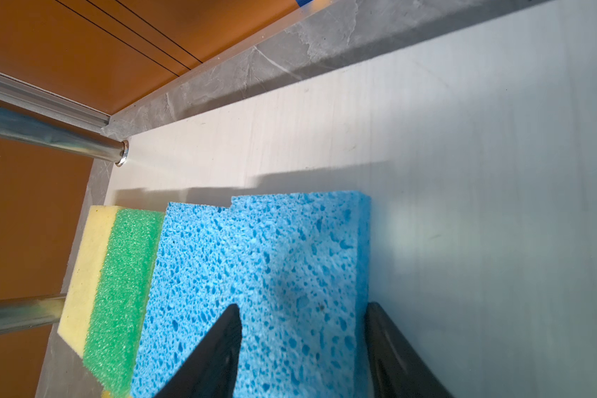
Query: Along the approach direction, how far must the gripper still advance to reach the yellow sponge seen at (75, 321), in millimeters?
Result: About 76 millimeters.
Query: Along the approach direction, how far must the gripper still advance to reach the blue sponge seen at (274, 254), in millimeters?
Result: About 25 millimeters.
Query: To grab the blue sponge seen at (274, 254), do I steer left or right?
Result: Left.
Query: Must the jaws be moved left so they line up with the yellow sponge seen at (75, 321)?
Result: Yes.
